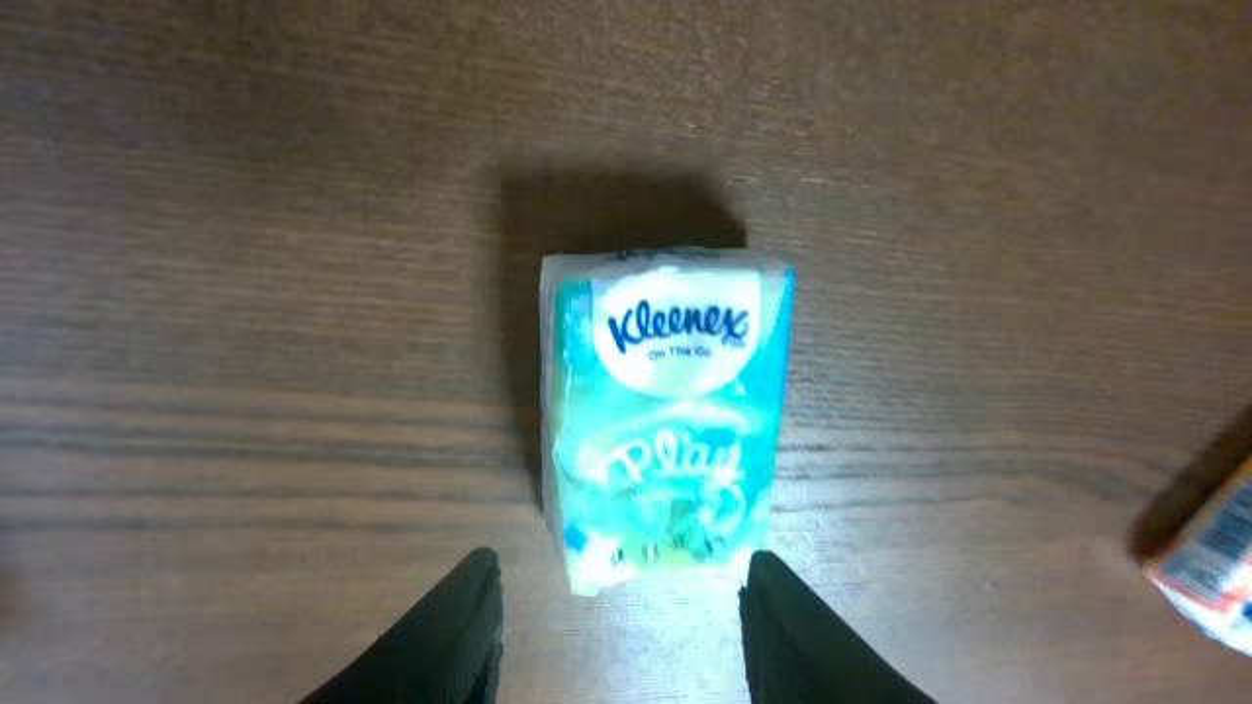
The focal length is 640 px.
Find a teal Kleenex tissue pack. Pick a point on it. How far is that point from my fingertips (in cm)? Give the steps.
Where the fingertips would meet: pixel (619, 582), depth ≈ 9.5 cm
Teal Kleenex tissue pack: pixel (662, 321), depth ≈ 12.7 cm
Forward = object depth - fingertip depth = 12.7 - 9.5 = 3.2 cm
Right of the fingertips ≈ 0.9 cm
Down from the fingertips ≈ -4.0 cm
Total distance = sqrt(forward^2 + right^2 + down^2) = sqrt(3.2^2 + 0.9^2 + (-4.0)^2) = 5.2 cm
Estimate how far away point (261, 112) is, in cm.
12.6
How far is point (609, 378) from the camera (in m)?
0.13
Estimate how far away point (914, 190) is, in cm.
16.6
